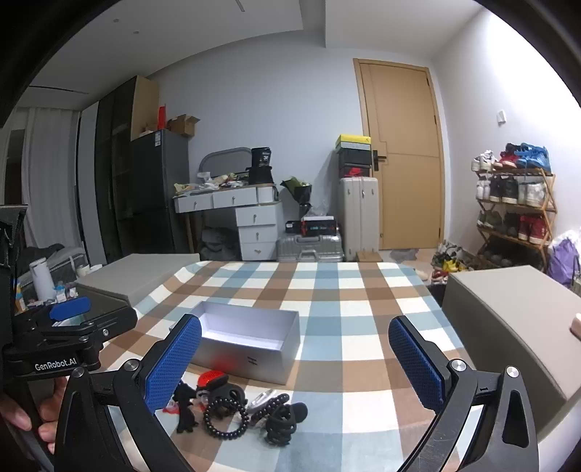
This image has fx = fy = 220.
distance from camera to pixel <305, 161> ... 207.5 cm
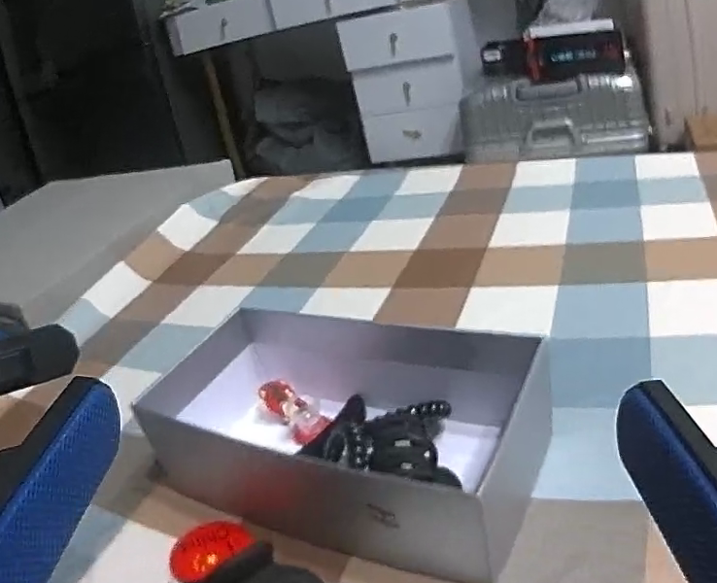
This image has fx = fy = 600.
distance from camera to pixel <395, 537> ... 23.0 cm
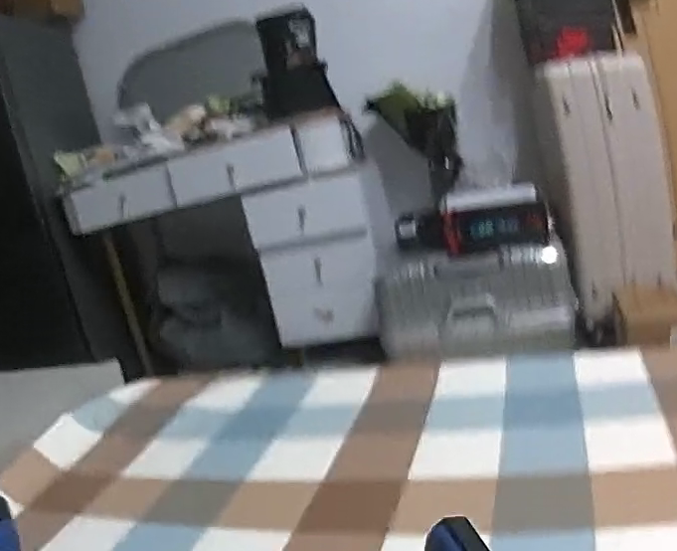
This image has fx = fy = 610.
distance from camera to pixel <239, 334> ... 192.3 cm
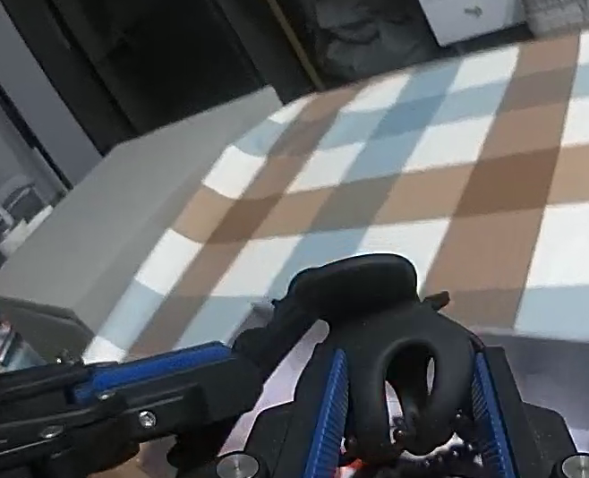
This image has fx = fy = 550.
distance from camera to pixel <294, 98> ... 211.4 cm
